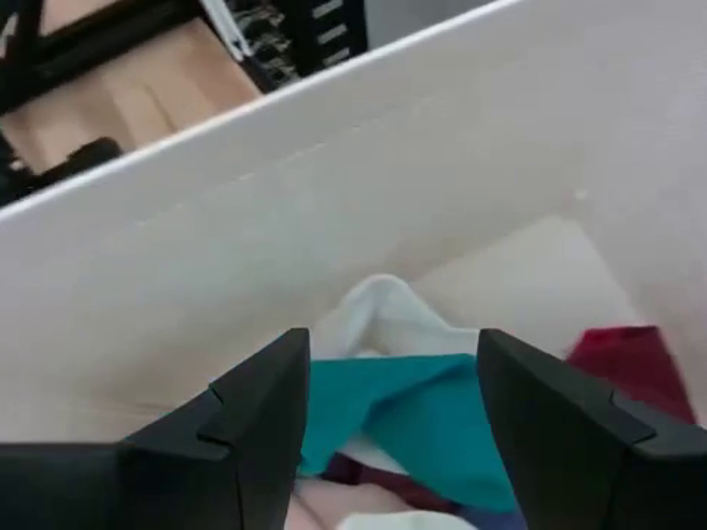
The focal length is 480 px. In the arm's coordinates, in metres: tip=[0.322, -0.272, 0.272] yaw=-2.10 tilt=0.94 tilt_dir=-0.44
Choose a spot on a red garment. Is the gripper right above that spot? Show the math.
Red garment: pixel (622, 354)
Going straight down, the gripper lands at: (413, 459)
Gap right in the picture ≈ 0.125 m
Gap up in the picture ≈ 0.067 m
Picture right, in the arm's axes = (cos(yaw), sin(yaw)) = (cos(-2.10), sin(-2.10)) = (-0.505, -0.863)
Picture up, in the arm's axes = (-sin(yaw), cos(yaw)) = (0.863, -0.505)
Move = gap right * picture right + gap up * picture up = 0.125 * (-0.505, -0.863) + 0.067 * (0.863, -0.505) = (-0.005, -0.142) m
New position = tip + move = (0.322, -0.272) + (-0.005, -0.142) = (0.317, -0.414) m
Length of the move = sqrt((-0.005)^2 + (-0.142)^2) = 0.142 m
Lined up (within 0.02 m)? 0.142 >= 0.02, so no
